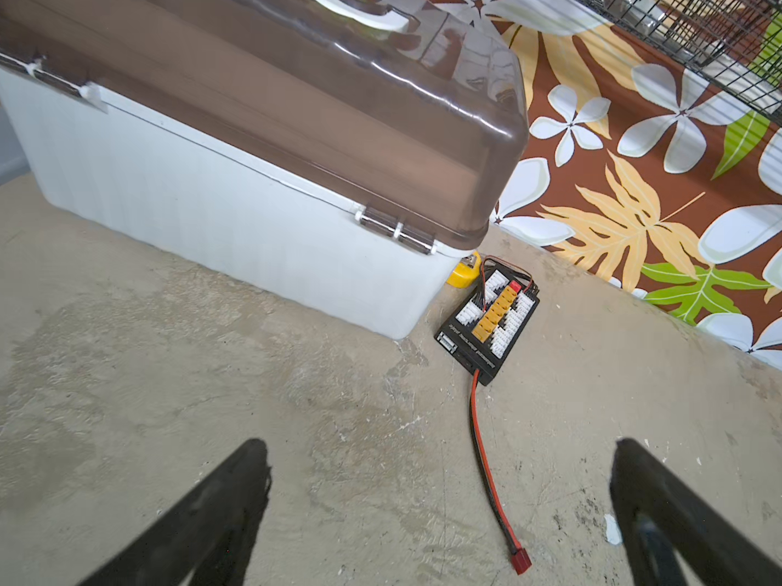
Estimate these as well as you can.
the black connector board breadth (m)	0.066
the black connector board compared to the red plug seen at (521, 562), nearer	red plug
